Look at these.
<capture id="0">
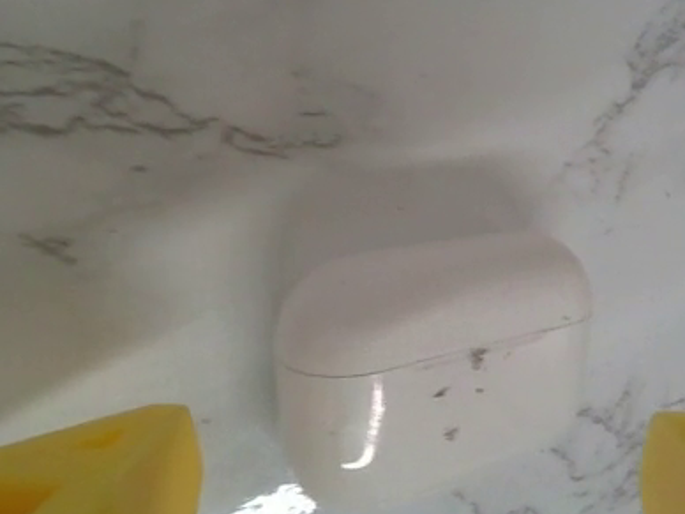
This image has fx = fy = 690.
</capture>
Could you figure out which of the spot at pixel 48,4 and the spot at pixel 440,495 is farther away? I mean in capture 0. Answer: spot at pixel 440,495
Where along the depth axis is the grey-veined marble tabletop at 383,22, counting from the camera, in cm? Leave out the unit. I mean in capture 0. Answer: 11.3
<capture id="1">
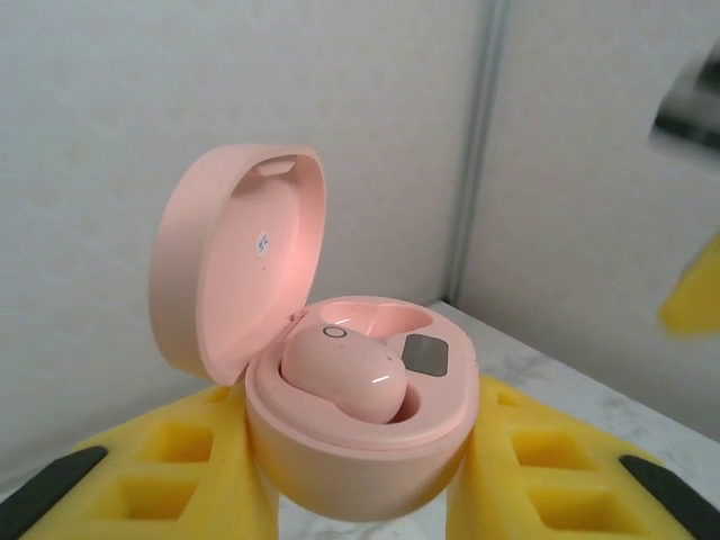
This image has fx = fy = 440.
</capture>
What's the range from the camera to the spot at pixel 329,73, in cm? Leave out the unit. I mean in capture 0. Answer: 11.2
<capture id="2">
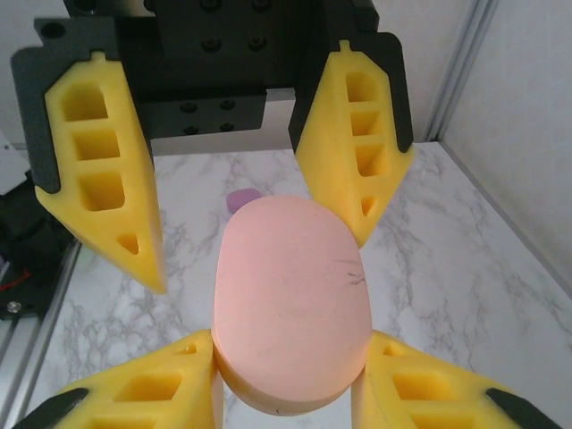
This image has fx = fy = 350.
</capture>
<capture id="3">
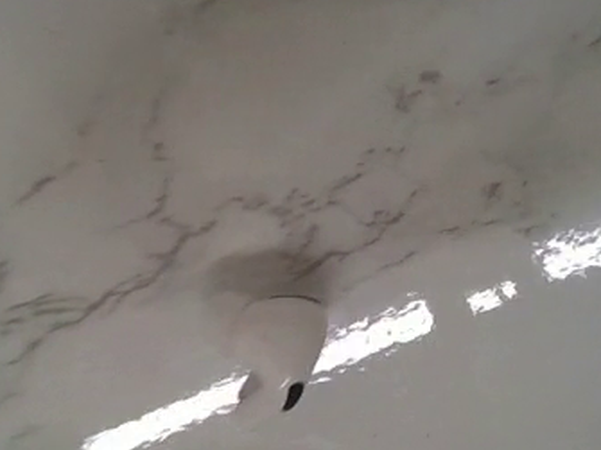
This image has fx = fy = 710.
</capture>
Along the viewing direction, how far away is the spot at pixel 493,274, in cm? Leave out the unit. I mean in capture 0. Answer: 11.3
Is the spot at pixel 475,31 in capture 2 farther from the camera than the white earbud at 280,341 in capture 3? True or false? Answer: True.
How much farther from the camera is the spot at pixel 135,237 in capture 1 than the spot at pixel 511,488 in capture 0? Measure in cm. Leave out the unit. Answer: 32.3
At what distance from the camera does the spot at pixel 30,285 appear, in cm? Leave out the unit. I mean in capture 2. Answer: 46.7
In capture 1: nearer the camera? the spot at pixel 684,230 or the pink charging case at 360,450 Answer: pink charging case at 360,450
